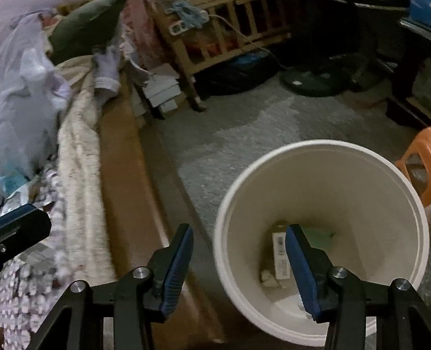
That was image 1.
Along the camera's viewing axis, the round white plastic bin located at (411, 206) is 19.9 cm out.
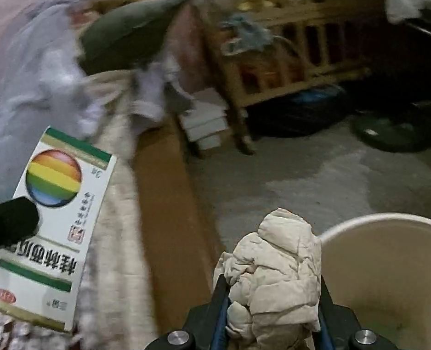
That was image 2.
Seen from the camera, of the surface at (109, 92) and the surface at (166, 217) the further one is the surface at (109, 92).
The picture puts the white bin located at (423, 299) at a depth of 31.3 cm.
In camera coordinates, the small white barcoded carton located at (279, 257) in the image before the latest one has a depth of 37.8 cm.
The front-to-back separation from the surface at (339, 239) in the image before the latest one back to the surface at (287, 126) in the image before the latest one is 45.9 cm.
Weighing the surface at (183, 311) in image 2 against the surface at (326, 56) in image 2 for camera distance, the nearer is the surface at (183, 311) in image 2.
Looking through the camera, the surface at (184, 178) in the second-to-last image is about 85.3 cm away.
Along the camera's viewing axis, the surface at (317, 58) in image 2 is 100.0 cm out.
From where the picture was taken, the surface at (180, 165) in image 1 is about 90.3 cm away.
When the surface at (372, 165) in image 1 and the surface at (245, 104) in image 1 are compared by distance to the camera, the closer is the surface at (372, 165) in image 1.
